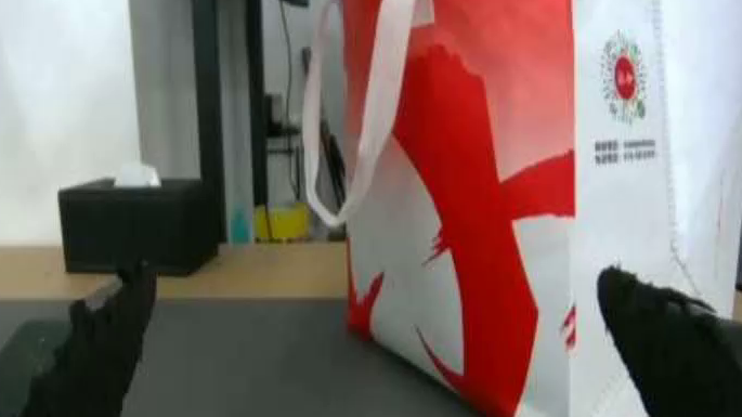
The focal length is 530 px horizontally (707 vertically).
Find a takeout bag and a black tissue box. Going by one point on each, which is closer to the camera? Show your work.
Takeout bag: pixel (552, 43), depth: about 32.0 cm
Black tissue box: pixel (163, 224), depth: about 74.3 cm
Comparison: 32.0 < 74.3
Closer: takeout bag
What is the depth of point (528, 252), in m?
0.342
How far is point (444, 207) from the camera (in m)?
0.372
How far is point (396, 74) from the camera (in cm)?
33.4
